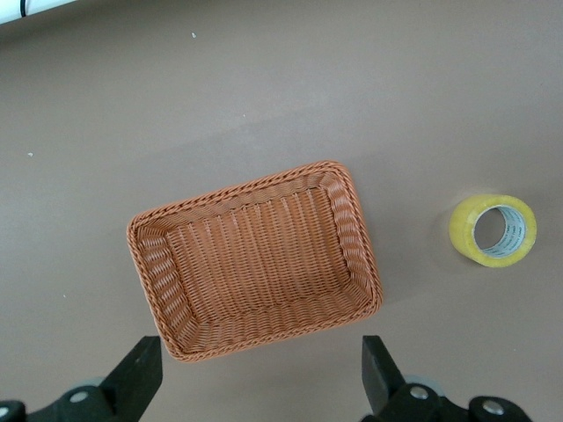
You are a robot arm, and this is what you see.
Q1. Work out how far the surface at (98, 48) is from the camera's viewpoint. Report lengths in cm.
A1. Roughly 53.3 cm.

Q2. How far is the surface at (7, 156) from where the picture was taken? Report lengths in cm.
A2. Roughly 55.8 cm.

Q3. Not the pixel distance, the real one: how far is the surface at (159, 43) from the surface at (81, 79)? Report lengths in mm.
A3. Roughly 139 mm.

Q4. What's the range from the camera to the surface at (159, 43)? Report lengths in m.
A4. Roughly 0.529 m.

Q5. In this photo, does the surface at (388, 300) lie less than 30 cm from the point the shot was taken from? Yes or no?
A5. No.

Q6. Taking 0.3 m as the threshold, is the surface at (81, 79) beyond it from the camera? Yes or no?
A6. Yes.

